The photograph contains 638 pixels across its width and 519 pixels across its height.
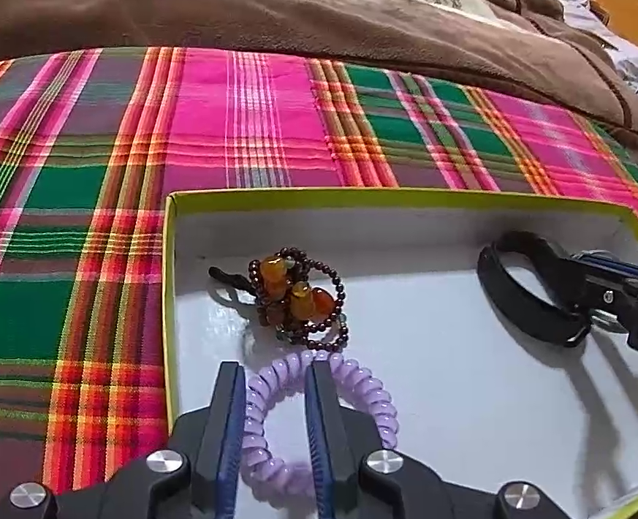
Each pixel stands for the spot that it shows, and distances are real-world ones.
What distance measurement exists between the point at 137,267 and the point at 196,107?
13.4cm

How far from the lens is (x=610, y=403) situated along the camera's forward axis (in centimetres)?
17.5

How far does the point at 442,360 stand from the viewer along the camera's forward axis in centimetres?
17.3

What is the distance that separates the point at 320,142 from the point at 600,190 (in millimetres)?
244

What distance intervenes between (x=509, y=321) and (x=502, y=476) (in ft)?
0.245

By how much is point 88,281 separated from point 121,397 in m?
0.053

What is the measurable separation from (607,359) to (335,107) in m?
0.231

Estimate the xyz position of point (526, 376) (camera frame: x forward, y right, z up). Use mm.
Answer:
(175, 91, -50)

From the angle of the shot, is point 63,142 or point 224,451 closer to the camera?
point 224,451

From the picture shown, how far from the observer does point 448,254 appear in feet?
0.695

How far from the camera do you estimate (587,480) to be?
0.146 metres

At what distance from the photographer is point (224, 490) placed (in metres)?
0.073

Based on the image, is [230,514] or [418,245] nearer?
[230,514]

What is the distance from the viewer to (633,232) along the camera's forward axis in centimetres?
24.3

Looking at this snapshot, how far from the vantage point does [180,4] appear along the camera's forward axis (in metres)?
0.561

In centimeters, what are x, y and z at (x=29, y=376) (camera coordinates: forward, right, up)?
(12.9, -10.0, -4.1)

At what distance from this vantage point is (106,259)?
6.76 inches

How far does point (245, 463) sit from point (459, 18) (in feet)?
3.138

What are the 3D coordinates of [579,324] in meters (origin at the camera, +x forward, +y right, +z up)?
(0.183, 0.122, -0.030)

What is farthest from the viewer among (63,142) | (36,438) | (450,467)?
(63,142)

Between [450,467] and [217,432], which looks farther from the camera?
[450,467]

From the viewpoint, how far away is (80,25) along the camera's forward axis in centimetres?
48.4

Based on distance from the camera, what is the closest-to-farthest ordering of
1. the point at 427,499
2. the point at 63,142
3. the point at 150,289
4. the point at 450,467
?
the point at 427,499 < the point at 450,467 < the point at 150,289 < the point at 63,142
